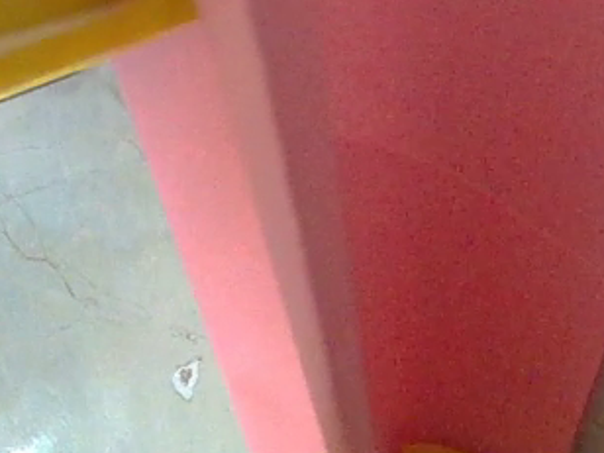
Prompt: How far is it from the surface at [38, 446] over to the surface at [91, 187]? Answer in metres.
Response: roughly 0.077 m

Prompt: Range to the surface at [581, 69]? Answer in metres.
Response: The depth is 0.066 m.

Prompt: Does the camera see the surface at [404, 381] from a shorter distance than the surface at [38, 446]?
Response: yes

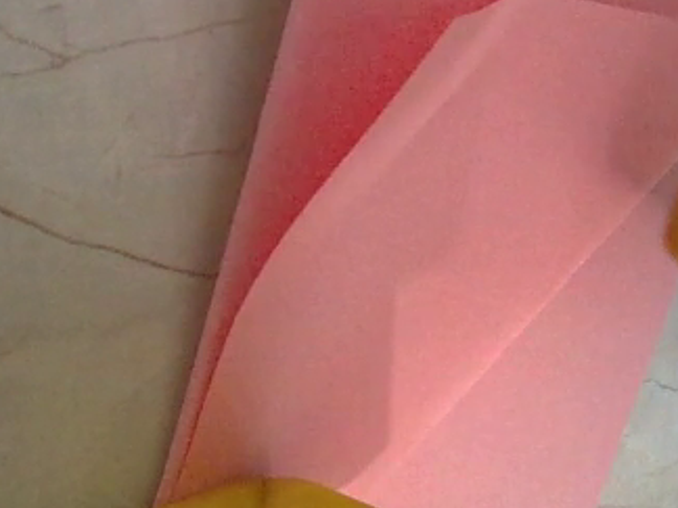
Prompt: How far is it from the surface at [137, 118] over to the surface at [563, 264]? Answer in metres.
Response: roughly 0.073 m

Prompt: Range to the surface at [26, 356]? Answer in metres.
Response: The depth is 0.068 m.

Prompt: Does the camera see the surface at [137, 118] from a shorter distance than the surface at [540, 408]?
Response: yes

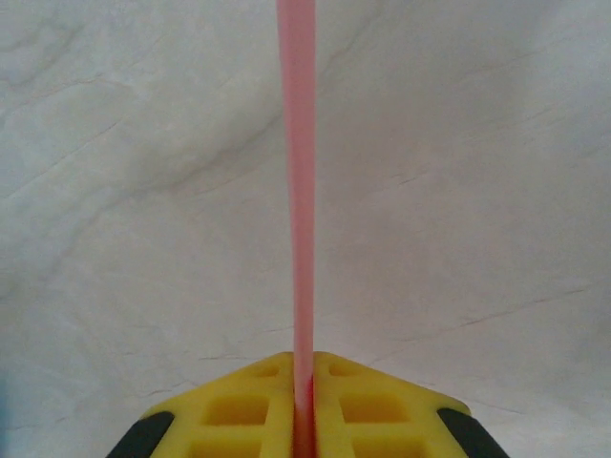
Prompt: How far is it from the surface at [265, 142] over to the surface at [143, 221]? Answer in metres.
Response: roughly 0.091 m

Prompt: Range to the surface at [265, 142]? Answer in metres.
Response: The depth is 0.215 m.

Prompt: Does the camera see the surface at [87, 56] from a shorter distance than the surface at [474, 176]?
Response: no

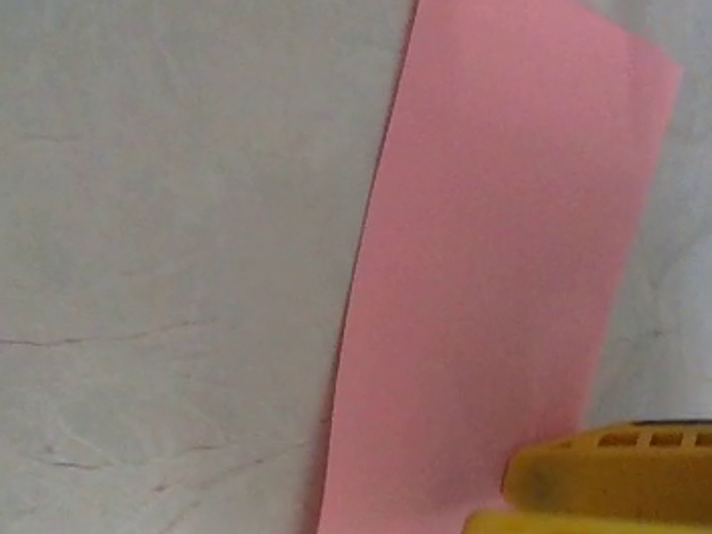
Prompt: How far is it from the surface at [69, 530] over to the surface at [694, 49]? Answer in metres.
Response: roughly 0.218 m

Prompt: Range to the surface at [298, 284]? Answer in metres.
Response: The depth is 0.166 m.

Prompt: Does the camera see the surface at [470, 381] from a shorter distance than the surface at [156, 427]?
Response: no

